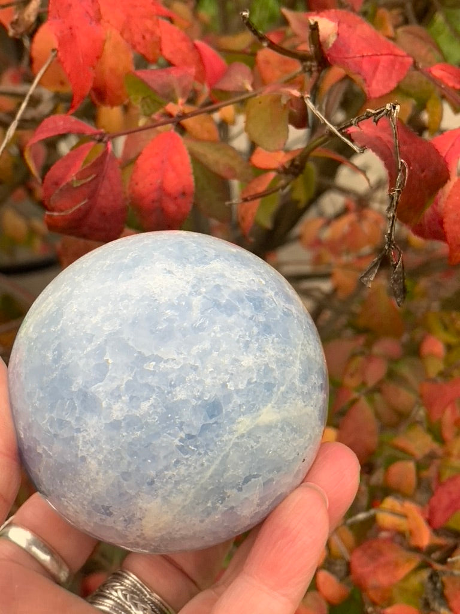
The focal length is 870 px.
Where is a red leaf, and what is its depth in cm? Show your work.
Location: (355, 48)
Opposite edges: (284, 9), (403, 78)
Size in pixels = √((403 - 284)² + (78 - 9)²) = 138 px
Actual size ≈ 4.4 cm
Depth = focal length × actual size / size in pixels = 870 × 4.4 / 138 = 27.7 cm
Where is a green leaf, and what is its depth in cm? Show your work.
Location: (220, 159)
Opposite edges: (183, 140), (253, 175)
Size in pixels = √((253 - 183)² + (175 - 140)²) = 78 px
Actual size ≈ 2.9 cm
Depth = focal length × actual size / size in pixels = 870 × 2.9 / 78 = 32.3 cm
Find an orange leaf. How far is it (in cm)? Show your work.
Location: (162, 183)
Opposite edges: (157, 229), (169, 131)
Size in pixels = √((169 - 157)² + (229 - 131)²) = 99 px
Actual size ≈ 3.4 cm
Depth = focal length × actual size / size in pixels = 870 × 3.4 / 99 = 29.9 cm
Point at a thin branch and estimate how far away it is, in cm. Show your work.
Location: (197, 111)
Opposite edges: (96, 138), (302, 72)
Size in pixels = √((302 - 96)² + (138 - 72)²) = 216 px
Actual size ≈ 7.5 cm
Depth = focal length × actual size / size in pixels = 870 × 7.5 / 216 = 30.2 cm
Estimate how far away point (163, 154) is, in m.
0.299
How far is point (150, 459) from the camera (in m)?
0.259
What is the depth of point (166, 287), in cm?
26.9
